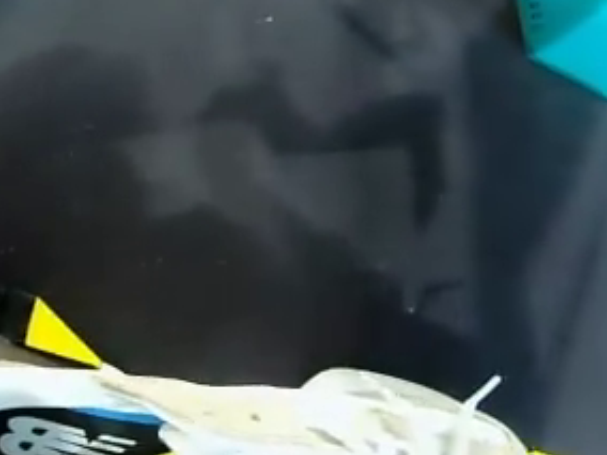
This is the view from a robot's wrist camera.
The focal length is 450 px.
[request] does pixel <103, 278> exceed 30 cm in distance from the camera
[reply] No
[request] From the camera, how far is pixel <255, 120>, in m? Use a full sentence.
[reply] From where the picture was taken, pixel <255, 120> is about 0.25 m away.
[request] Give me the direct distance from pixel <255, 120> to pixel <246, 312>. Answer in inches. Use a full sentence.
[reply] Going straight from pixel <255, 120> to pixel <246, 312> covers 4 in.
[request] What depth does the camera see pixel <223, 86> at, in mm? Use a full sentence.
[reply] Pixel <223, 86> sits 248 mm from the camera.
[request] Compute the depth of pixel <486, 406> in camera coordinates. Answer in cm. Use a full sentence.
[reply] Pixel <486, 406> lies at roughly 24 cm from the camera.
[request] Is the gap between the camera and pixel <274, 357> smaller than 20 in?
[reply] Yes
